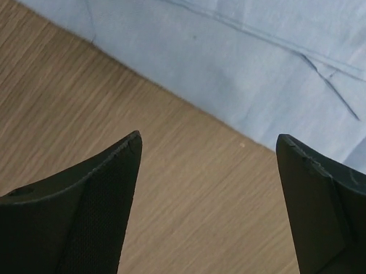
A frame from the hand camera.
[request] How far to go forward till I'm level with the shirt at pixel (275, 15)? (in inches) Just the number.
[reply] 3.0
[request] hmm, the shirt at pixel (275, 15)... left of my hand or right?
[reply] right
